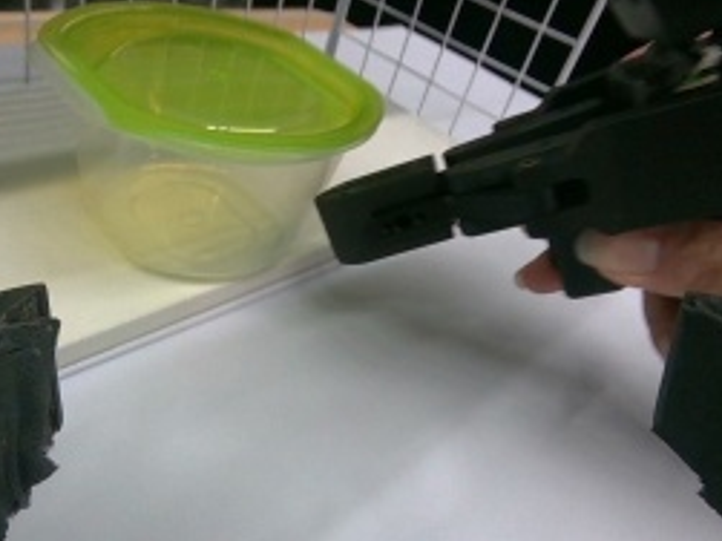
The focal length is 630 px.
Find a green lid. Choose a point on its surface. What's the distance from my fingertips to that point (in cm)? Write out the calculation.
Where the fingertips would meet: pixel (352, 332), depth ≈ 11.4 cm
Green lid: pixel (202, 82), depth ≈ 22.9 cm
Forward = object depth − fingertip depth = 22.9 − 11.4 = 11.5 cm
Right of the fingertips ≈ -4.5 cm
Down from the fingertips ≈ -8.4 cm
Straight-line distance = √(forward² + right² + down²) = √(11.5² + (-4.5)² + (-8.4)²) = 14.9 cm
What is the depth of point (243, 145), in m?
0.170
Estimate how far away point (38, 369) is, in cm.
8.0
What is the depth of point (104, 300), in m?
0.196
